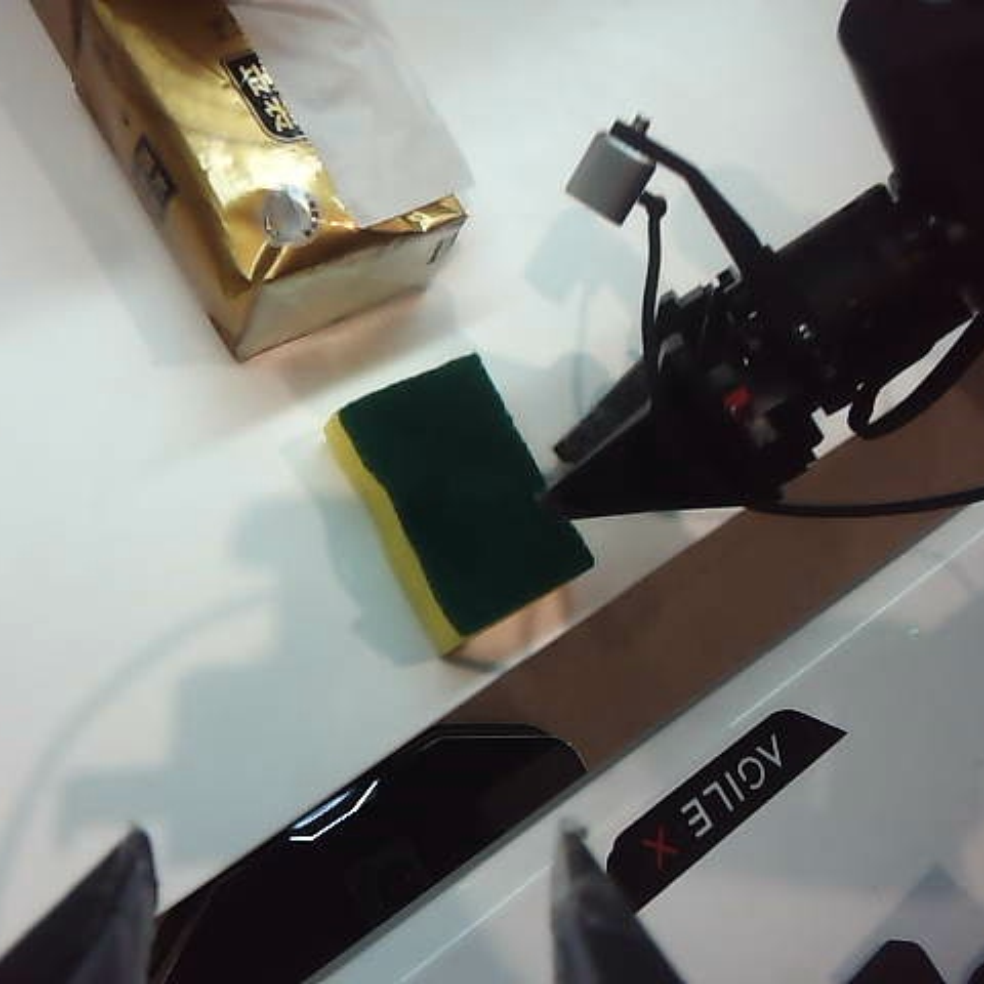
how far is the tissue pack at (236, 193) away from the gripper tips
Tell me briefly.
Right now, the tissue pack at (236, 193) is 11.6 in from the gripper tips.
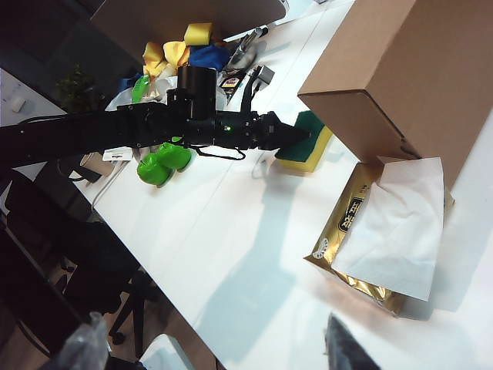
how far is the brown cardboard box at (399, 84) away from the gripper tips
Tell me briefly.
Right now, the brown cardboard box at (399, 84) is 10.9 in from the gripper tips.
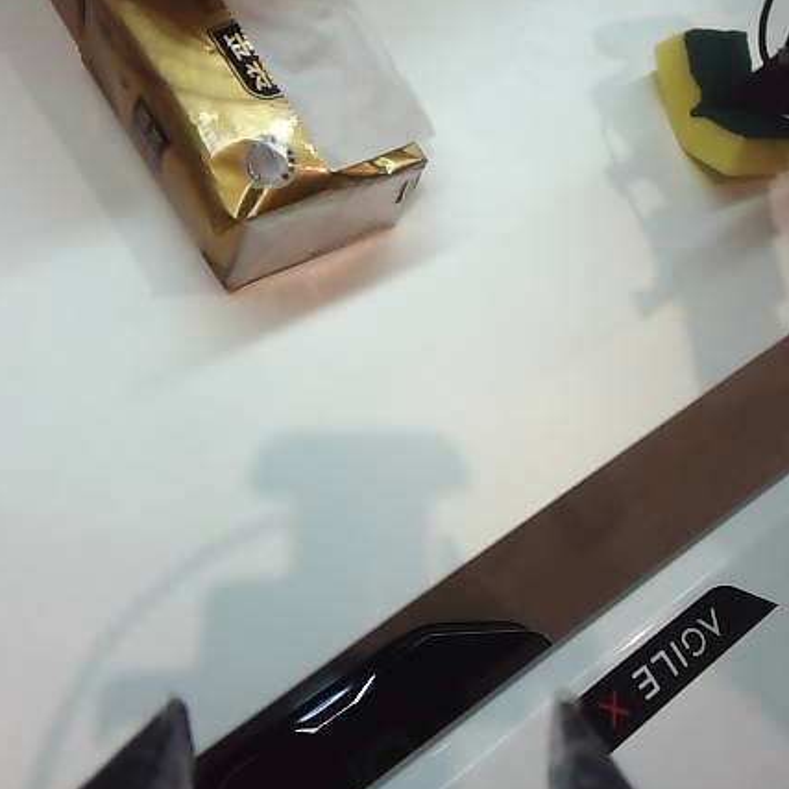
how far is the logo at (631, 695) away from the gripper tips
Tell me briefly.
Right now, the logo at (631, 695) is 12.8 in from the gripper tips.
